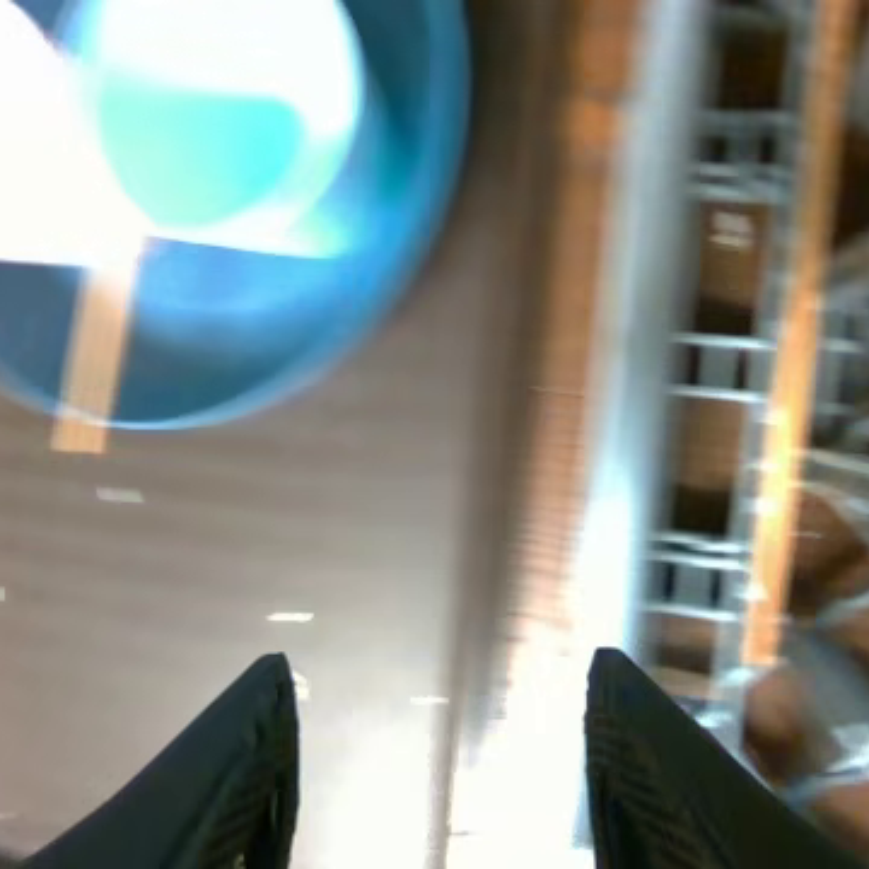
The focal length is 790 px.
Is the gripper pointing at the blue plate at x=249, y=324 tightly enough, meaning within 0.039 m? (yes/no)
no

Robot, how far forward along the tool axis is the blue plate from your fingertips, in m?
0.206 m

